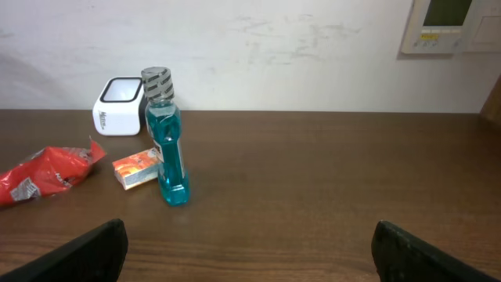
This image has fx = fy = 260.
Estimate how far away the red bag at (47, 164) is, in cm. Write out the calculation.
True size ~ 6.4 cm
Edge pixels: (43, 149), (57, 193)
Apparent size = sqrt((57 - 43)**2 + (193 - 149)**2) = 46 px
Depth = focal length * true size / apparent size = 260 * 6.4 / 46 = 36.2 cm
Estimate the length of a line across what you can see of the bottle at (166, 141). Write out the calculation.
True size ~ 17.8 cm
Edge pixels: (156, 66), (175, 205)
Apparent size = sqrt((175 - 156)**2 + (205 - 66)**2) = 140 px
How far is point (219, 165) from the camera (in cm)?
42.5
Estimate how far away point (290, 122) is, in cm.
57.1
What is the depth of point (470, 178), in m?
0.397
